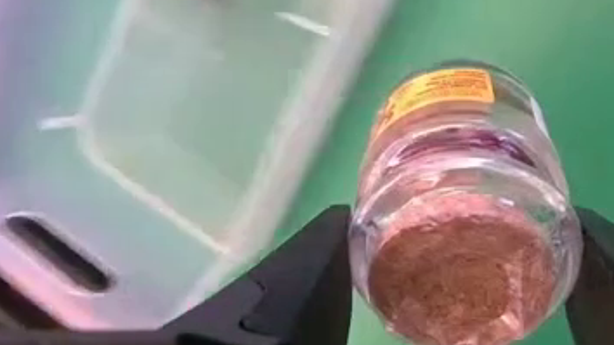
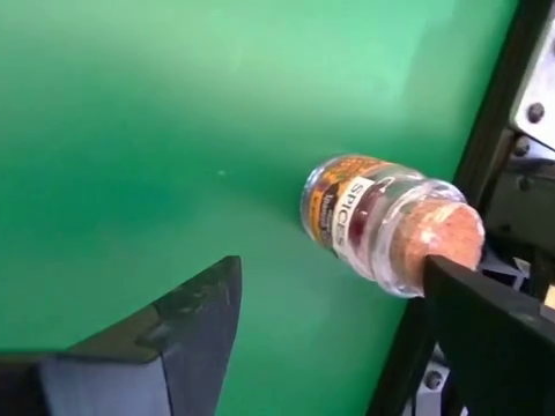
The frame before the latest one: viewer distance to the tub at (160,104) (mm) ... 303
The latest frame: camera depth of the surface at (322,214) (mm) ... 131
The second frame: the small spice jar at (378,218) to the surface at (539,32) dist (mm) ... 125
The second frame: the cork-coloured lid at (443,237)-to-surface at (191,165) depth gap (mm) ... 32
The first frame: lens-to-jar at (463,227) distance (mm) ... 90
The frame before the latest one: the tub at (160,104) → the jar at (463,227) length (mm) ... 239
